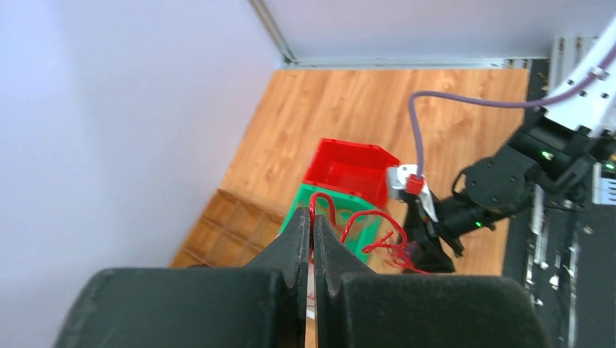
Comparing the point at [126, 106] and the point at [348, 78], the more distant object is the point at [348, 78].
From where the picture was taken, the point at [397, 203] is about 67.5 centimeters away.
In this image, the depth of the point at [283, 293] is roughly 4.3 centimeters.
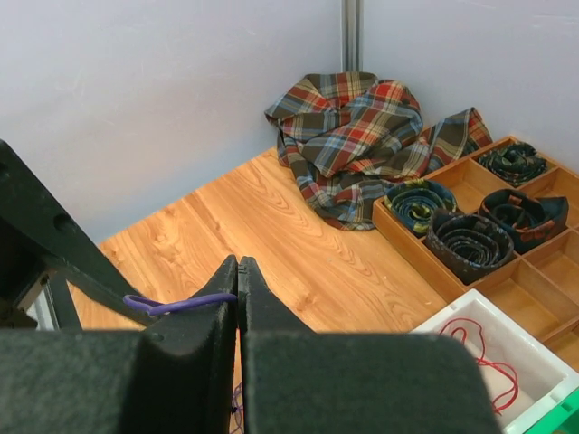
Comparing the point at [58, 108] and the point at [251, 179], the more distant object is the point at [251, 179].
From where the picture was taken, the point at [374, 259] is about 58.1 centimeters away.
In this image, the depth of the point at [103, 240] is roughly 72.4 centimeters.
